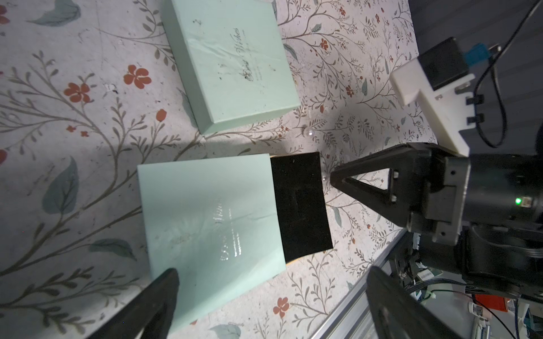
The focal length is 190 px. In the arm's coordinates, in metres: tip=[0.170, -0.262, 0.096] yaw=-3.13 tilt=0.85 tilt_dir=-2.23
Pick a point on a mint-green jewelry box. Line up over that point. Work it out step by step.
Mint-green jewelry box: pixel (223, 36)
Going straight down, the gripper lands at: (233, 256)
Offset right in the image ≈ -0.014 m
Offset up in the image ≈ 0.152 m
Image right, in the arm's axes = (cos(yaw), sin(yaw)) = (cos(-3.13), sin(-3.13)) = (-1.000, -0.012)
Image up, in the arm's axes = (-sin(yaw), cos(yaw)) = (0.012, -1.000)
Move = offset right × image right + offset up × image up = -0.014 × (-1.000, -0.012) + 0.152 × (0.012, -1.000) = (0.016, -0.152) m
New position = tip + move = (0.170, -0.262) + (0.016, -0.152) = (0.186, -0.414) m
Length of the move = √(0.016² + (-0.152)²) = 0.153 m
Lined up before moving (within 0.02 m)? 0.153 ≥ 0.02, so no
